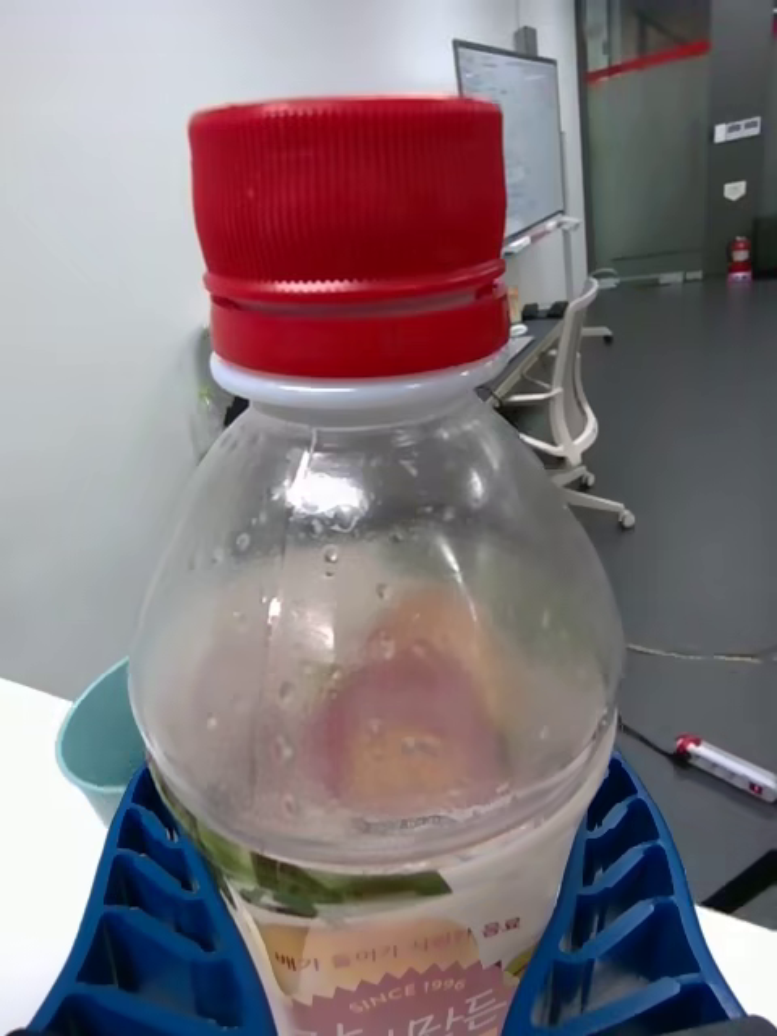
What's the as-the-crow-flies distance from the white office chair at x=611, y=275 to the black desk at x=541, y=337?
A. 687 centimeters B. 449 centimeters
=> B.
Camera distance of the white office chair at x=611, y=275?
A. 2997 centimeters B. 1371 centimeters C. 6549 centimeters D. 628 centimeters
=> D.
